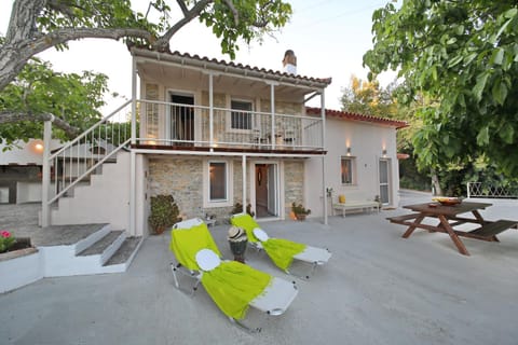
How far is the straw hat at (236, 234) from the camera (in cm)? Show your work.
Endpoints: (227, 233), (246, 233)
Actual span ≈ 31.4 cm
Span in pixels = 246 - 227 = 19 px
Focal length ≈ 200 px
Distance from the camera = focal length * actual span / span in pixels = 200 * 31.4 / 19 = 330.5 cm
